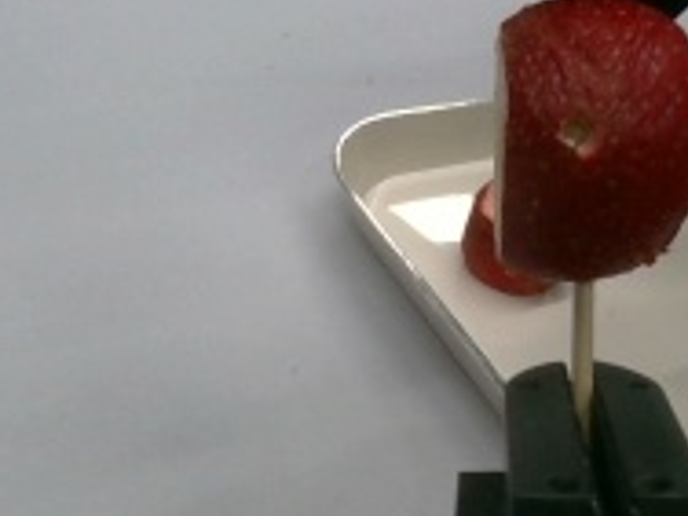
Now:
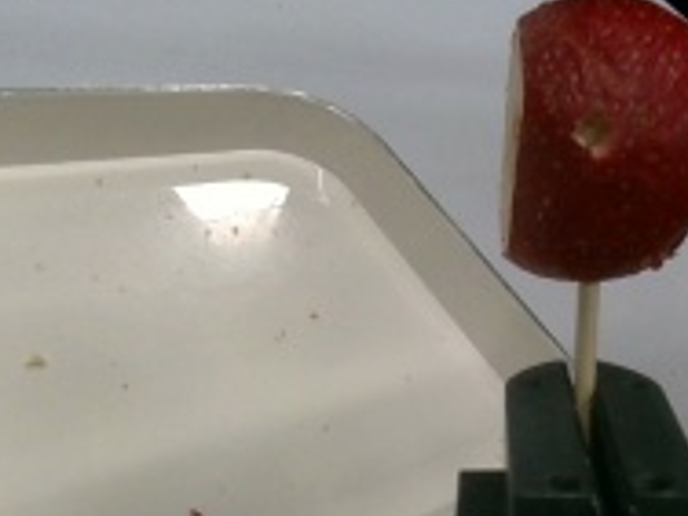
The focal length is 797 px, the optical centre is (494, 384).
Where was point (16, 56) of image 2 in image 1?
[435, 83]
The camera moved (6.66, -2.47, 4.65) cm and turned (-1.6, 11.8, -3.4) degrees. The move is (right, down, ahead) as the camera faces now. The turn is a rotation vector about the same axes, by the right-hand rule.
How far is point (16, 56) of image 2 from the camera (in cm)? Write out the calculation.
In image 1: (435, 83)
Lens distortion: small
With the camera's turn undone = (435, 83) rotated by (1.6, -11.8, 3.4) degrees = (283, 38)
Shift in x = 283 - 16 = 267 px
Pixels from centre = 283 - 494 = -211 px
Depth = (focal length × move right - pixels from centre × move ahead) / shift = (797 × 6.66 - (-211) × 4.65) / 267 = (5308.02 - (-981.15)) / 267 = 6289.17 / 267 = 23.6 cm
